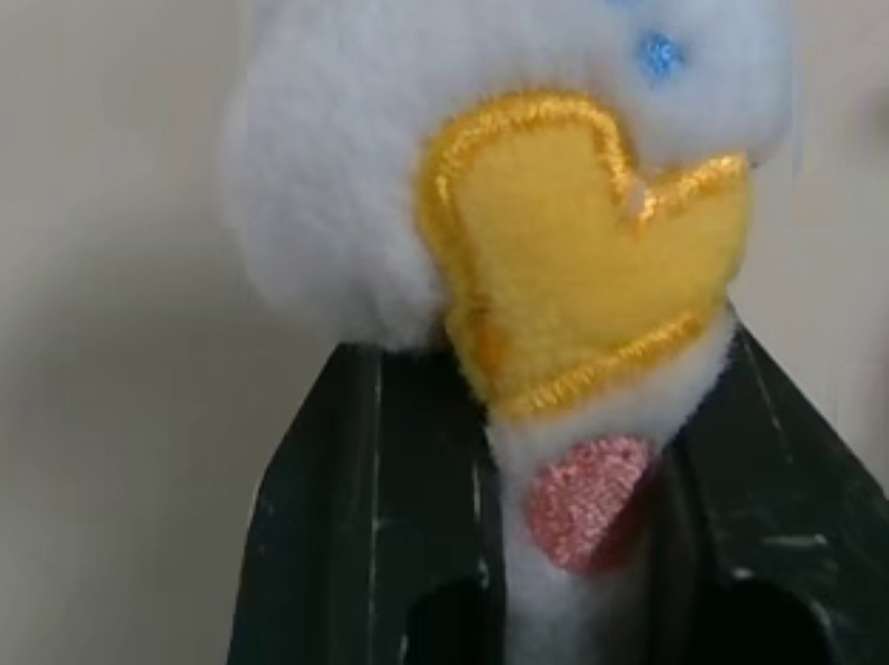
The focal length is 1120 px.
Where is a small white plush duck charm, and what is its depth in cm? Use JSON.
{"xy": [515, 98], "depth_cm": 6.9}
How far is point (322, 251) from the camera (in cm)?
7.2
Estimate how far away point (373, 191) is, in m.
0.069
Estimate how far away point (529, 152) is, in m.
0.068
